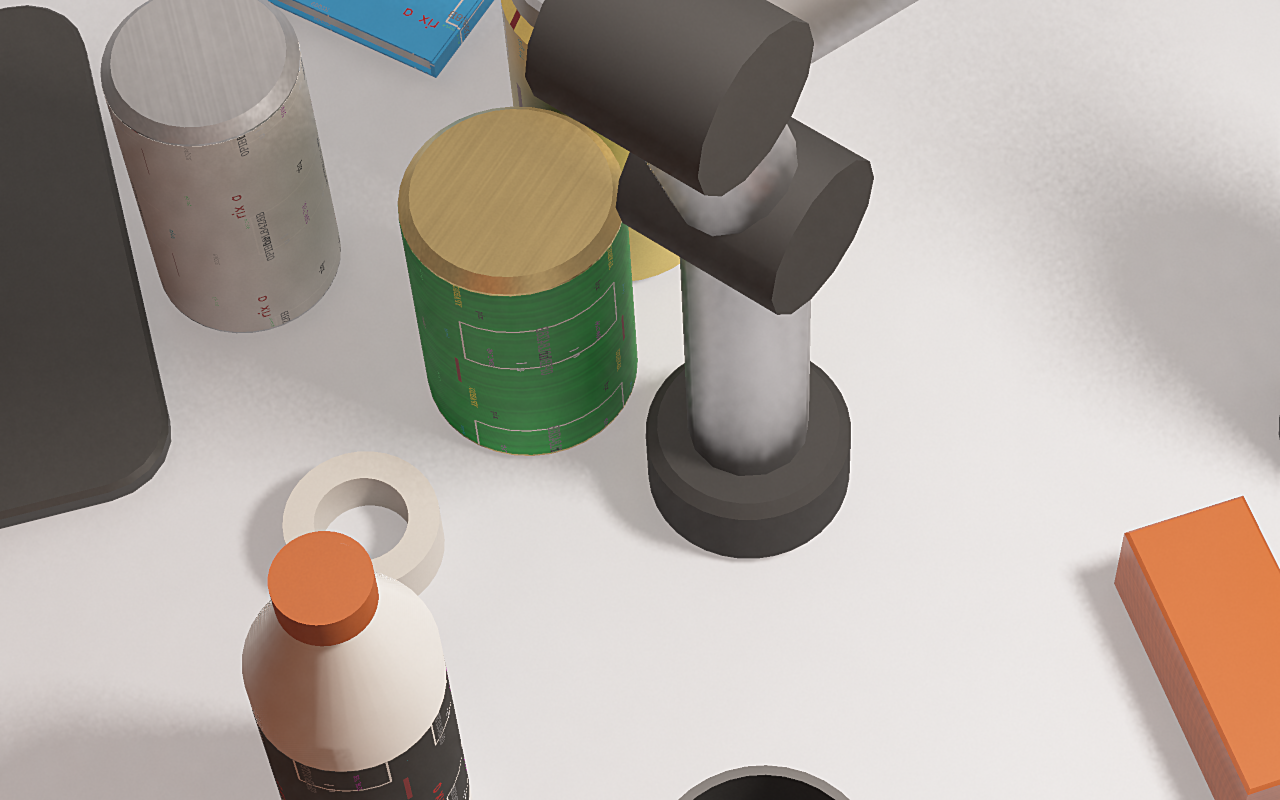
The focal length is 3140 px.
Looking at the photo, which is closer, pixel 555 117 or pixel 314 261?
pixel 555 117

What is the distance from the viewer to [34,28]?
1.182 m

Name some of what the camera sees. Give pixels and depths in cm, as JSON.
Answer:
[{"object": "can", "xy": [520, 279], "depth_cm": 99.7}]

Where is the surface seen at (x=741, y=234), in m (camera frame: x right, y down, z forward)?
(0.029, -0.048, 0.911)

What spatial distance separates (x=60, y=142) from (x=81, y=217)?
0.035 metres

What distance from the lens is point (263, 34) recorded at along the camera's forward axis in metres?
1.035

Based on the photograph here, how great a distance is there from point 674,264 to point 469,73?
0.395 feet

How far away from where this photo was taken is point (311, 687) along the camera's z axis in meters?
0.899

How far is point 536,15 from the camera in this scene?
1005mm

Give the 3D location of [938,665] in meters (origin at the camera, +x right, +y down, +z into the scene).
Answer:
(0.099, 0.088, 1.042)

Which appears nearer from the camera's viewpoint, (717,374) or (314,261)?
(717,374)

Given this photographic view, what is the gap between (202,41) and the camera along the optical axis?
1.035m

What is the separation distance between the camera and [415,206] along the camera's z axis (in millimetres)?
1012

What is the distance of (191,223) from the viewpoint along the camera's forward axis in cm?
105.8

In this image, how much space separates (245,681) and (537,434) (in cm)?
18.6

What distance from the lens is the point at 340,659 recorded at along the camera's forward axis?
893 mm

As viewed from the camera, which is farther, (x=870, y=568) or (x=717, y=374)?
(x=870, y=568)

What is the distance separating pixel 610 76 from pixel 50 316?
1.190ft
